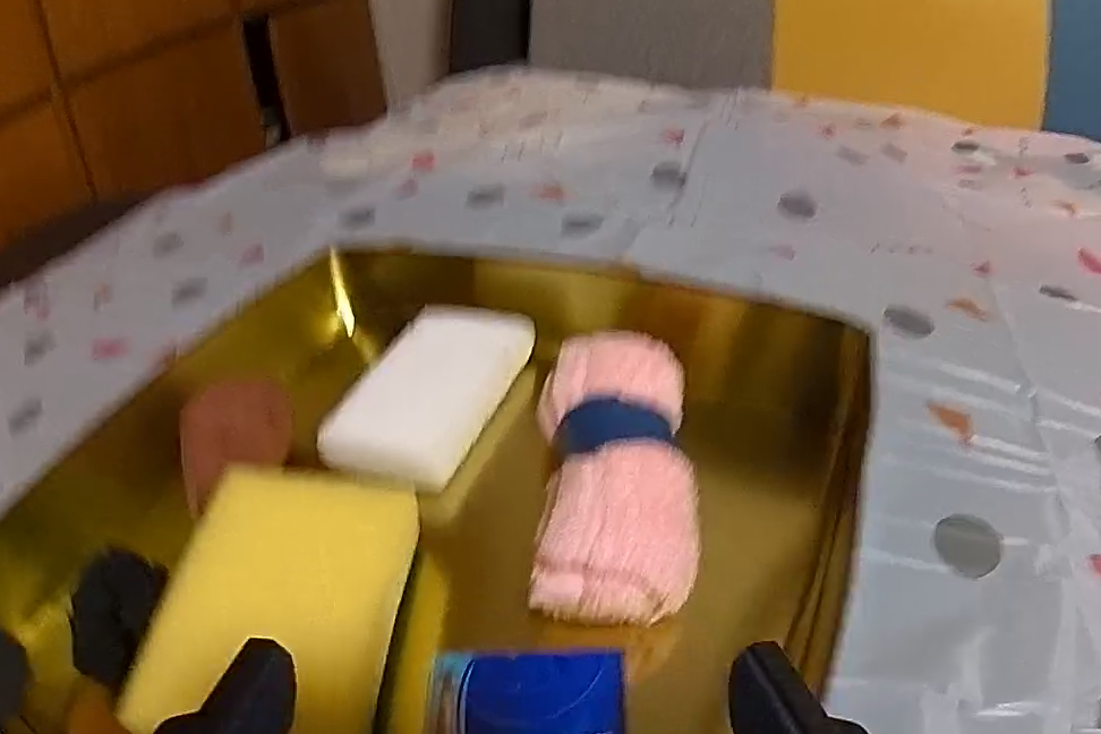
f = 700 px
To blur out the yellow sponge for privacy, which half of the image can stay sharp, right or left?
right
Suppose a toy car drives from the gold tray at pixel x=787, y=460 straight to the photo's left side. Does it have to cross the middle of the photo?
yes
